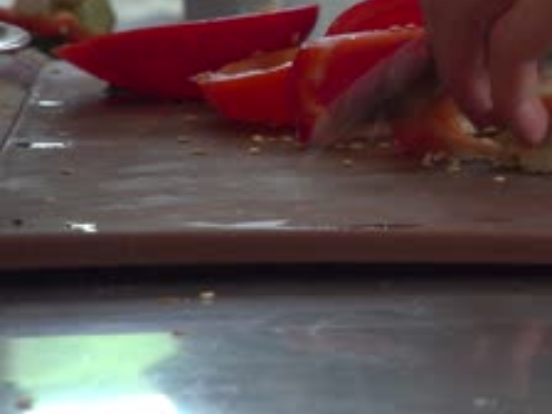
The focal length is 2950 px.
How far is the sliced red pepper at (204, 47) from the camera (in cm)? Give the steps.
Edge pixels: (57, 55), (316, 21)
True size ≈ 11.0 cm
Size in pixels = sqrt((316 - 57)^2 + (55 - 21)^2) = 261 px
Distance from the camera = focal length * true size / size in pixels = 2950 * 11.0 / 261 = 124.3 cm
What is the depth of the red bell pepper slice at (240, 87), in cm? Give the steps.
Edge pixels: (195, 78), (292, 78)
True size ≈ 3.9 cm
Size in pixels = 292 - 195 = 97 px
Distance from the camera = focal length * true size / size in pixels = 2950 * 3.9 / 97 = 118.6 cm
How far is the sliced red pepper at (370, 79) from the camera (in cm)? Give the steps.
Edge pixels: (292, 69), (431, 69)
True size ≈ 5.6 cm
Size in pixels = 431 - 292 = 139 px
Distance from the camera = focal length * true size / size in pixels = 2950 * 5.6 / 139 = 118.8 cm
